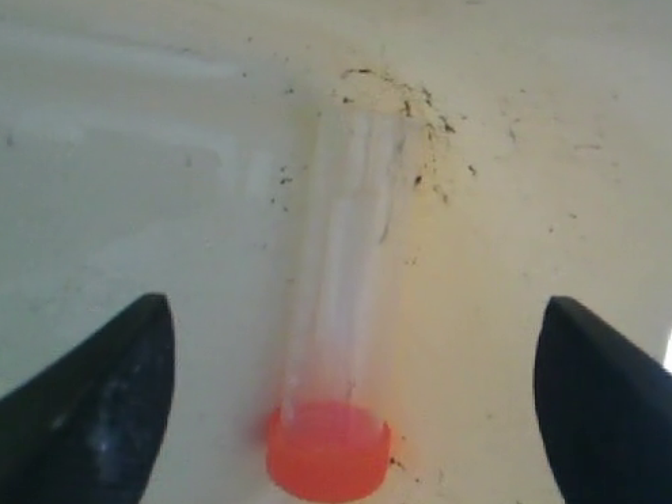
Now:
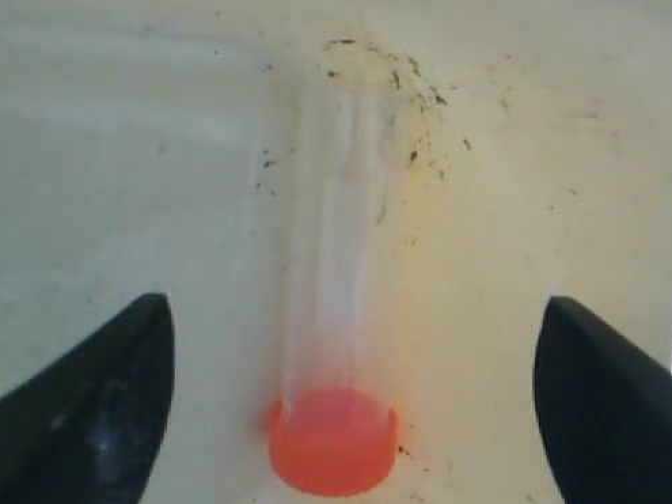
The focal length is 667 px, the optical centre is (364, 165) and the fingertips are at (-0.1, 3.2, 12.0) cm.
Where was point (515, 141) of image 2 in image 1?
[520, 169]
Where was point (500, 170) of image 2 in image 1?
[504, 195]
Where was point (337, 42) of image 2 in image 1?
[354, 71]
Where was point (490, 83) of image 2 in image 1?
[500, 115]
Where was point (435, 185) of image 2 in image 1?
[438, 208]
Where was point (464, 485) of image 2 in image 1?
[455, 494]
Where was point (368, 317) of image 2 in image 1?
[367, 331]
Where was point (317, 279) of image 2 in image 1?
[321, 292]
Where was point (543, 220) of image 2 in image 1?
[543, 242]
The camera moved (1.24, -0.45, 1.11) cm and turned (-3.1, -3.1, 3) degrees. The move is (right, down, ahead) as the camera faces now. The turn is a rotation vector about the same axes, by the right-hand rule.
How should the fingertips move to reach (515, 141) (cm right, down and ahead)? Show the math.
Match in image 1: (520, 169)
Lens distortion: small
Corrected for the turn = (520, 169) rotated by (3.1, 3.1, -3) degrees = (558, 123)
Shift in x = 558 - 515 = 43 px
Pixels from centre = 558 - 364 = 194 px
Depth = (focal length * move right - pixels from centre * move ahead) / shift = (667 * 1.24 - 194 * 1.11) / 43 = (827.08 - 215.34) / 43 = 611.74 / 43 = 14.2 cm
Right of the camera = (x - centre x) * depth / focal length = (515 - 364) * 14.2 / 667 = 3.2 cm
Down from the camera = (y - centre y) * depth / focal length = (141 - 165) * 14.2 / 667 = -0.5 cm
Offset = (right, down, depth) - fingertips = (3.2, -0.5, 14.2) - (-0.1, 3.2, 12.0) = (3.3, -3.7, 2.2) cm
Would closing now pinch that exact spot? no
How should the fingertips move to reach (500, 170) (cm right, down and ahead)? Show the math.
Match in image 1: (504, 195)
Lens distortion: small
Corrected for the turn = (504, 195) rotated by (3.1, 3.1, -3) degrees = (542, 151)
Shift in x = 542 - 500 = 42 px
Pixels from centre = 542 - 364 = 178 px
Depth = (focal length * move right - pixels from centre * move ahead) / shift = (667 * 1.24 - 178 * 1.11) / 42 = (827.08 - 197.58) / 42 = 629.5 / 42 = 15.0 cm
Right of the camera = (x - centre x) * depth / focal length = (500 - 364) * 15.0 / 667 = 3.1 cm
Down from the camera = (y - centre y) * depth / focal length = (170 - 165) * 15.0 / 667 = 0.1 cm
Offset = (right, down, depth) - fingertips = (3.1, 0.1, 15.0) - (-0.1, 3.2, 12.0) = (3.2, -3.1, 3.0) cm
Would closing now pinch that exact spot? no
